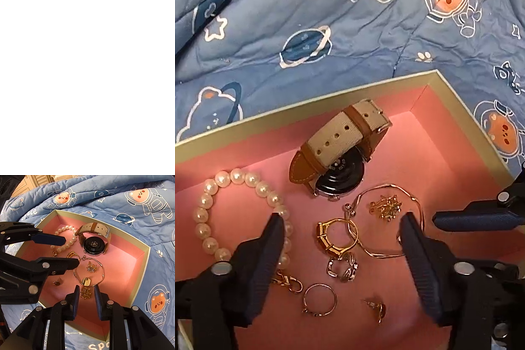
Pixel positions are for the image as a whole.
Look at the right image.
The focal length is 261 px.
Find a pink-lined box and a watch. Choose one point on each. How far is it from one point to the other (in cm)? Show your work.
Pink-lined box: at (489, 139), depth ≈ 15.1 cm
Watch: at (341, 148), depth ≈ 12.0 cm
Gap across the image ≈ 9.7 cm
Depth gap = 15.1 - 12.0 = 3.1 cm
Straight-line distance = √(gap across the image² + depth gap²) = √(9.7² + 3.1²) = 10.2 cm
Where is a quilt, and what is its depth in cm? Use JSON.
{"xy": [298, 3], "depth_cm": 17.6}
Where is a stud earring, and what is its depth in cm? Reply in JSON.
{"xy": [377, 308], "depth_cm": 13.3}
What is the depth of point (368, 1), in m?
0.203
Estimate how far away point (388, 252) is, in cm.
15.1
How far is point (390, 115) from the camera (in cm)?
20.2
